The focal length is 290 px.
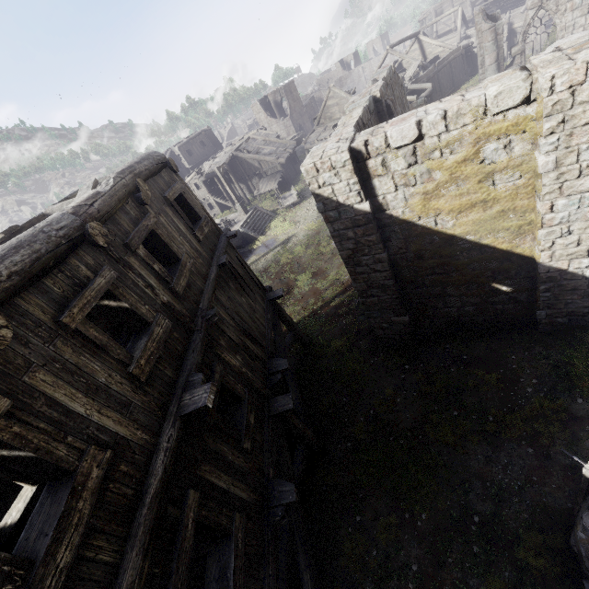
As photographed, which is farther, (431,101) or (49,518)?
(431,101)

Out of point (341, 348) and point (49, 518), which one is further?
point (341, 348)

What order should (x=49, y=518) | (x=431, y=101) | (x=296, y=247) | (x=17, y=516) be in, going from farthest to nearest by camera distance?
1. (x=431, y=101)
2. (x=296, y=247)
3. (x=17, y=516)
4. (x=49, y=518)

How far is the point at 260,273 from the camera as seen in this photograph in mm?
21453

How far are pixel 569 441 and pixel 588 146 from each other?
596 centimetres

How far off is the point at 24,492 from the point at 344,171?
8.42 m

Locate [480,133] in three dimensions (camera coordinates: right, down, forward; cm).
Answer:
(370, -319, 585)

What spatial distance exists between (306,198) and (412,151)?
75.0 feet

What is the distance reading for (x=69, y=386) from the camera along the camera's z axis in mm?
3465

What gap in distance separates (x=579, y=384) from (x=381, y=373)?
5.26 metres

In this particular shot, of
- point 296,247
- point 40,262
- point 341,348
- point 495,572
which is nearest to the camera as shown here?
point 40,262

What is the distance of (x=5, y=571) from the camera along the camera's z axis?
93.4 inches

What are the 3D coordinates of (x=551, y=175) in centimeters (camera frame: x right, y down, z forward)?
(498, -231, 571)

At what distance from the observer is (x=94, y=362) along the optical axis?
12.7ft

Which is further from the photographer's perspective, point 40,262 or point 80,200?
point 80,200

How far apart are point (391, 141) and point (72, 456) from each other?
7583 millimetres

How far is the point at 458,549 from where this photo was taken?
5.96 metres

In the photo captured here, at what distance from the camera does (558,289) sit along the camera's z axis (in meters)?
7.33

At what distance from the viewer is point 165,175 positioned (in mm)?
7781

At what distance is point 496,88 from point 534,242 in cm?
366

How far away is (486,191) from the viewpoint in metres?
6.55

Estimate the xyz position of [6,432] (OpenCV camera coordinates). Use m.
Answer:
(-2.69, 1.28, 2.75)

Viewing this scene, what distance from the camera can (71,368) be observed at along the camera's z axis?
141 inches
